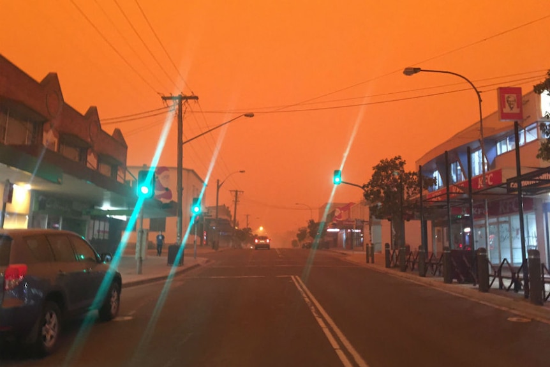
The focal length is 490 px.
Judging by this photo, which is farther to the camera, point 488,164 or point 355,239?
point 355,239

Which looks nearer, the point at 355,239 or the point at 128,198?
the point at 128,198

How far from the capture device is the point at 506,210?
2514 centimetres

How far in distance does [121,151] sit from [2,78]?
14.8 metres

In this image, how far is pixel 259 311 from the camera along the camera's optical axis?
11078 mm

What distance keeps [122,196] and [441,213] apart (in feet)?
55.2

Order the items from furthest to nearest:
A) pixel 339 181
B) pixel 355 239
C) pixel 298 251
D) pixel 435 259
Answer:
pixel 355 239 > pixel 298 251 > pixel 339 181 > pixel 435 259

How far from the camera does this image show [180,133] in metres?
26.8

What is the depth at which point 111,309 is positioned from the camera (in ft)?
31.9

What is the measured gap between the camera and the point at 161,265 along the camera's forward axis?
26.2 metres

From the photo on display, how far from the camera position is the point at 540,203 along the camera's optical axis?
22375mm

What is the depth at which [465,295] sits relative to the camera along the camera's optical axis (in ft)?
48.1

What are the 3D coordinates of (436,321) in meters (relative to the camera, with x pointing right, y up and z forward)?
(3.32, -2.84, 10.04)

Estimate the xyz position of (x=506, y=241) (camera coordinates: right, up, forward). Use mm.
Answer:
(12252, -3076, 25781)

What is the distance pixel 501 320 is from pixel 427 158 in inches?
1036

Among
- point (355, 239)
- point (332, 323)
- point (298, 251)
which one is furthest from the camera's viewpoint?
point (355, 239)

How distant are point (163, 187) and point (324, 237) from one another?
118 ft

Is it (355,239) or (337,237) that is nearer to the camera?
(355,239)

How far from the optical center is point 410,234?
143 feet

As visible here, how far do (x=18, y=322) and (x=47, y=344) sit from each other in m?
0.76

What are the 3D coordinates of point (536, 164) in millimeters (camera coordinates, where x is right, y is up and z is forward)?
(11982, 846, 22266)

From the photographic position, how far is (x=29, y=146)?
15414 mm

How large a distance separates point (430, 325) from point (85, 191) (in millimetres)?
16954
